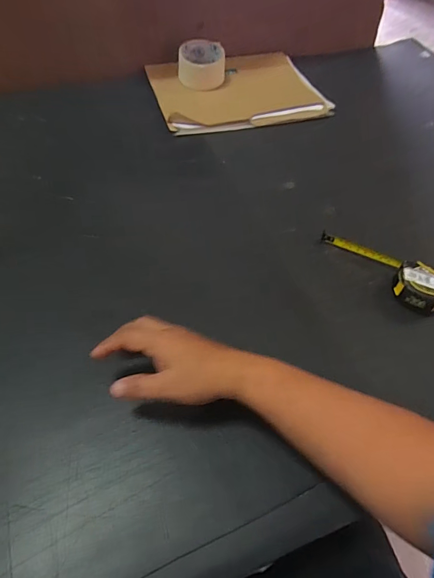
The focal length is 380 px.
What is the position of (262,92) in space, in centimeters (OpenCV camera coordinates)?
(8.6, -37.1, 72.1)

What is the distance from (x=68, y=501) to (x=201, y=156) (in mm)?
505

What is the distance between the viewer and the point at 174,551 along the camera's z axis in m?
0.31

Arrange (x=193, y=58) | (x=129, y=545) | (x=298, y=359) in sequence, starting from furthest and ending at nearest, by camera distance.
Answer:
1. (x=193, y=58)
2. (x=298, y=359)
3. (x=129, y=545)

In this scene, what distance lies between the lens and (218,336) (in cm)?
44.1

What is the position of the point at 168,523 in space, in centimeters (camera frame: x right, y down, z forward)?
(-4.1, 19.6, 31.9)

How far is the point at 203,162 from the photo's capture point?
0.61 meters

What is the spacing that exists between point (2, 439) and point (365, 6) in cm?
103.3

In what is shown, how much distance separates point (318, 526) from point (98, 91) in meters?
0.71

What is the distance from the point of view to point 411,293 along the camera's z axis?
1.422 ft

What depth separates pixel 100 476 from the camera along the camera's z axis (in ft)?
1.11

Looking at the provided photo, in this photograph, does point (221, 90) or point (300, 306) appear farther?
point (221, 90)

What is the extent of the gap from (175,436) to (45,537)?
127 millimetres

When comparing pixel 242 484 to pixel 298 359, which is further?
pixel 298 359

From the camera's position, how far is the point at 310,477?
13.09 inches

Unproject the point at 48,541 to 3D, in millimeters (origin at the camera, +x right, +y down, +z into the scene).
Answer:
(-135, 202, 306)

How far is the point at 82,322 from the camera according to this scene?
435 mm

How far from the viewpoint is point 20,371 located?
0.40 meters

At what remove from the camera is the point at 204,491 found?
0.33 m

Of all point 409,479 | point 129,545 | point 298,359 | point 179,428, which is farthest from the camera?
point 298,359

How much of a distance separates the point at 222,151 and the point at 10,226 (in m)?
0.34

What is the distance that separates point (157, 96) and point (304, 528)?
0.70 metres
